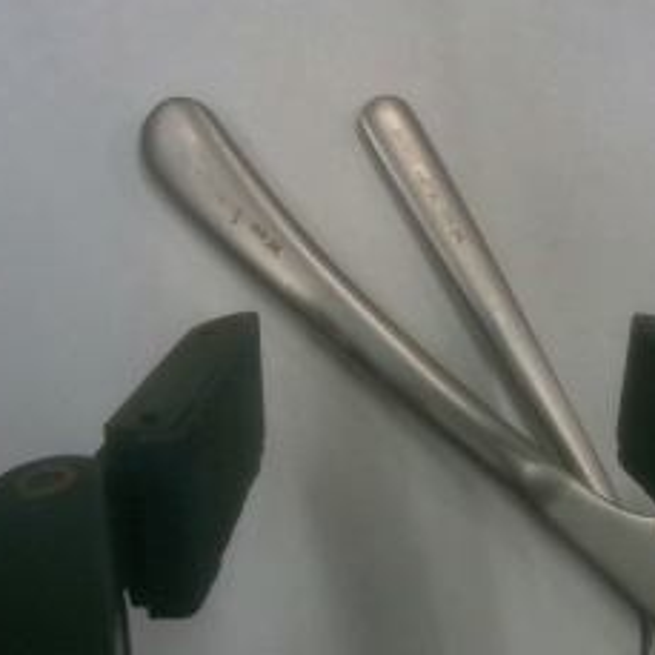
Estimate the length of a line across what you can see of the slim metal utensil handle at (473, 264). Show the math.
Physical span ≈ 10.4 cm
Endpoints: (374, 100), (616, 502)
Span in the image = √((616 − 374)² + (502 − 100)²) = 469 px
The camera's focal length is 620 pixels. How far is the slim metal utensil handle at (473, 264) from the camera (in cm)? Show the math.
Depth = focal length × physical span / span in the image = 620 × 10.4 / 469 = 13.7 cm
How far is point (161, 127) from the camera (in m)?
0.132
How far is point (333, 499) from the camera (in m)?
0.128
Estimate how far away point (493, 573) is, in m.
0.131
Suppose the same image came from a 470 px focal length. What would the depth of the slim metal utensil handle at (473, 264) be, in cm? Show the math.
Depth = focal length × physical span / span in the image = 470 × 10.4 / 469 = 10.4 cm
